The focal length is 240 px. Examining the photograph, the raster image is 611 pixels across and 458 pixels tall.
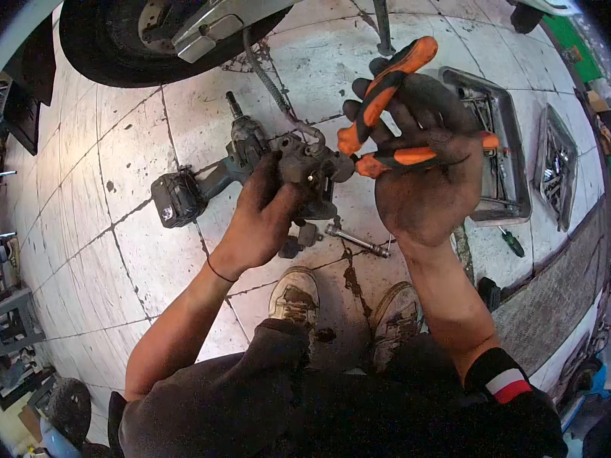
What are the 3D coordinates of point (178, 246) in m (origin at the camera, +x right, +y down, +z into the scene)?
(-0.313, 0.040, 0.517)

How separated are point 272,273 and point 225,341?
0.244 meters

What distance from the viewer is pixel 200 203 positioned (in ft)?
1.485

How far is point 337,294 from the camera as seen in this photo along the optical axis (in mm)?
515

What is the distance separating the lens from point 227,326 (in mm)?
536

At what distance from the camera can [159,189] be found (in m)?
0.429

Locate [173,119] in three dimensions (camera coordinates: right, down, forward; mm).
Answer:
(-334, -285, 484)

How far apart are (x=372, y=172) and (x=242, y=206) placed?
0.423 ft

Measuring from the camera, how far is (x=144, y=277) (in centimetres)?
53.4

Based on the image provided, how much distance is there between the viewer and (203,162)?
0.495 meters

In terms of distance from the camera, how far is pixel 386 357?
0.443 m

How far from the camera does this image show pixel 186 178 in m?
0.439

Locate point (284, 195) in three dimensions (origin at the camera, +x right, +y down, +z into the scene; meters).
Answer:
(-0.019, -0.029, 0.205)

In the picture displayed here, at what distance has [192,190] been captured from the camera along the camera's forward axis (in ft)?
1.438
